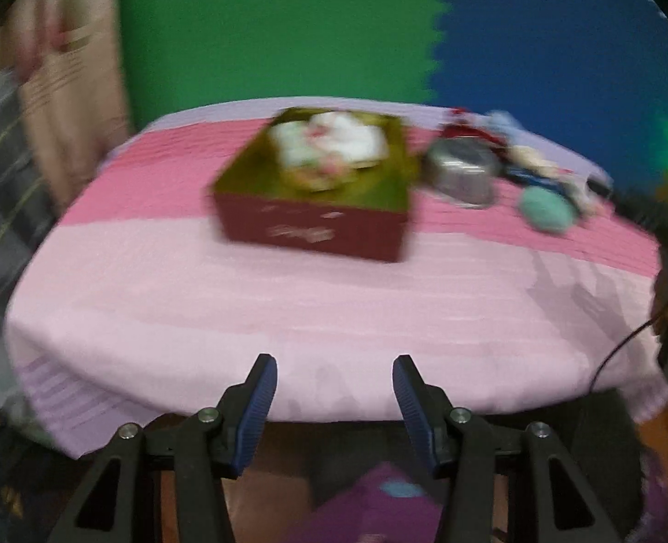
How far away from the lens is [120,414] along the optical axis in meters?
0.329

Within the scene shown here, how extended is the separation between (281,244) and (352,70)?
494 mm

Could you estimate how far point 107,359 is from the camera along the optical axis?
18.4cm

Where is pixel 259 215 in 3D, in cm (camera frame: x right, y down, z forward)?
(-6.5, -4.9, 24.0)

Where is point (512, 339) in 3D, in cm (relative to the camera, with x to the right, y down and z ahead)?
(15.2, 5.6, 20.2)

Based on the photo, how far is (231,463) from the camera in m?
0.058

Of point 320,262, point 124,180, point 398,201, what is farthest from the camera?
point 124,180

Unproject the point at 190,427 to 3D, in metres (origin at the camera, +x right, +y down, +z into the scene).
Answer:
(-0.041, 0.044, 0.064)

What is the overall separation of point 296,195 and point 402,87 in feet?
1.448

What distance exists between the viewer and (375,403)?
0.175m

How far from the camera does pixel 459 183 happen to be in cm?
30.4

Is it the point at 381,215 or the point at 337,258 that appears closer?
the point at 381,215

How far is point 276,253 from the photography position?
259mm

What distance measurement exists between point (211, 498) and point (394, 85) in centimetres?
69.2

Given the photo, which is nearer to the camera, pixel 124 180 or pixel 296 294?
pixel 296 294

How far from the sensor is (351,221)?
22.9cm

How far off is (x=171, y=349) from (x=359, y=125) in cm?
33.9

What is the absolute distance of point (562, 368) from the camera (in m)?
0.181

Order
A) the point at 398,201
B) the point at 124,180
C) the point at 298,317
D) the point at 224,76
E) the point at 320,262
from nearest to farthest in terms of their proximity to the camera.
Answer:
1. the point at 298,317
2. the point at 320,262
3. the point at 398,201
4. the point at 124,180
5. the point at 224,76

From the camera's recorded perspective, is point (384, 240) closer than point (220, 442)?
No

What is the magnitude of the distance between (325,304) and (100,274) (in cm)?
25.5

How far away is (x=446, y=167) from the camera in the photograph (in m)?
0.305

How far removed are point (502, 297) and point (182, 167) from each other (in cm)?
45.0
